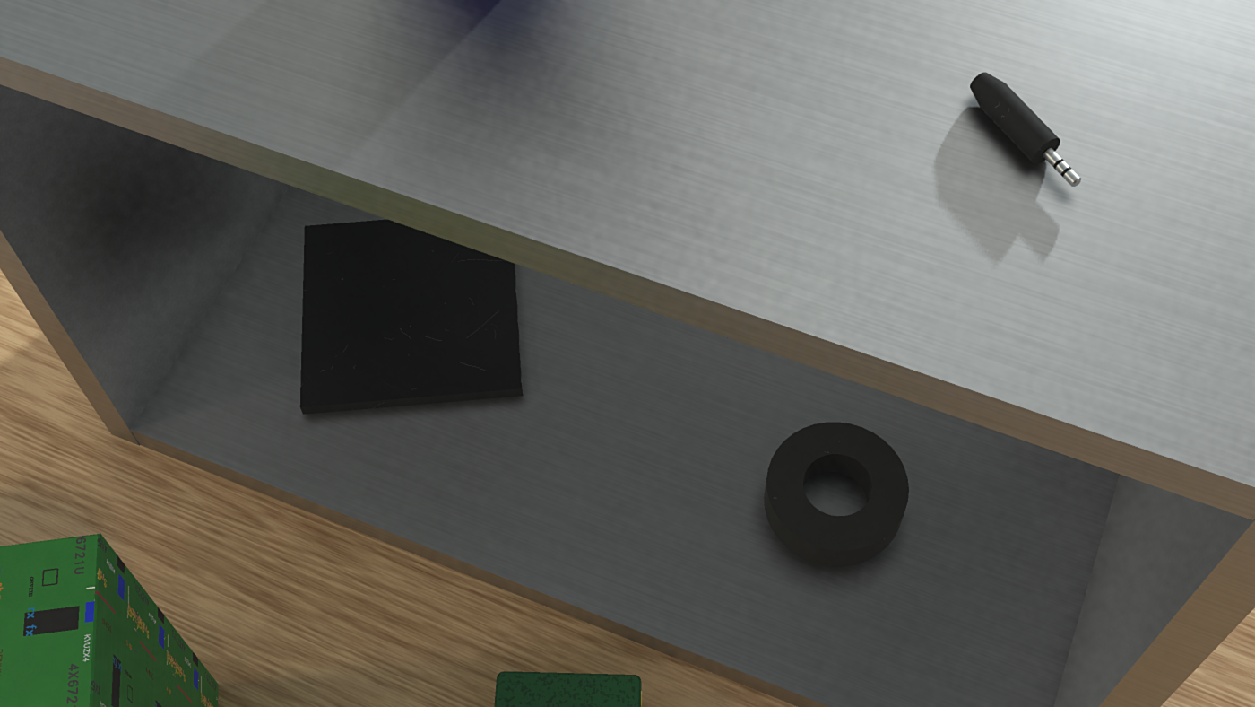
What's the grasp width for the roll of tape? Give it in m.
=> 0.065 meters.
